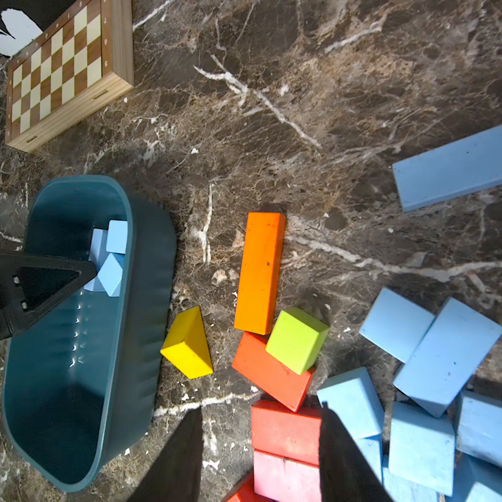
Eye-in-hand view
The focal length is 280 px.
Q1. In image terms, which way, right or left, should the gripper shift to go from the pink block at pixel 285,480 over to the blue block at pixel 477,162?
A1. Right.

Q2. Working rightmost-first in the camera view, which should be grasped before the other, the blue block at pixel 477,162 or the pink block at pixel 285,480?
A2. The blue block.

